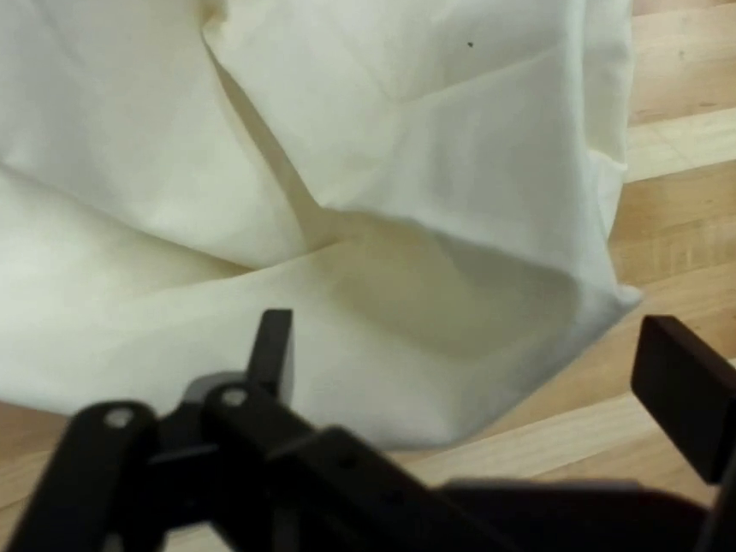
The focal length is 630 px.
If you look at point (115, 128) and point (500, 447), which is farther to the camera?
point (500, 447)

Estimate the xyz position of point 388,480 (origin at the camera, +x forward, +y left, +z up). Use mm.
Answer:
(86, -3, -28)

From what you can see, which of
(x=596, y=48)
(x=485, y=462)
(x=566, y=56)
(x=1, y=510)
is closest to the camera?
(x=566, y=56)

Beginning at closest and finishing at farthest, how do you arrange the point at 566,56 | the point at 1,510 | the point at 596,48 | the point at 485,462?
1. the point at 566,56
2. the point at 596,48
3. the point at 1,510
4. the point at 485,462

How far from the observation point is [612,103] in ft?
0.733

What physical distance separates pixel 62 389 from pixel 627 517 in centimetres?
20.9

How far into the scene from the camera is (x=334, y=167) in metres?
0.245

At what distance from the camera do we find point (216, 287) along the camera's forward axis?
25.2 cm

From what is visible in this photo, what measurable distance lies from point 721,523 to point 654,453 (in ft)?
0.936

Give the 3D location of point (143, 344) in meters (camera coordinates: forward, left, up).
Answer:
(0.243, 0.088, -0.027)

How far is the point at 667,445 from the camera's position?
33.6cm

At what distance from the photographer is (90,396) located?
0.775 feet

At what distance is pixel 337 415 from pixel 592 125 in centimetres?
13.7

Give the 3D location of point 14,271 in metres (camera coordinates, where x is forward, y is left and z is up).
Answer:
(0.233, 0.133, 0.002)

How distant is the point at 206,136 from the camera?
0.239m

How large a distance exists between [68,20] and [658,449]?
0.333 meters

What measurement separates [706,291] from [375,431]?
8.80 inches

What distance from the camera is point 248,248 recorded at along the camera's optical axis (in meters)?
0.252

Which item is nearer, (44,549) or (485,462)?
(44,549)

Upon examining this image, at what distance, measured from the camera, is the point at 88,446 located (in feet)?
0.318

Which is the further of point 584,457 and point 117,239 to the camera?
point 584,457

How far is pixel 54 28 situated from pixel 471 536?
0.207m

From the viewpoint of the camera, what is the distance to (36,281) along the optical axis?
236mm
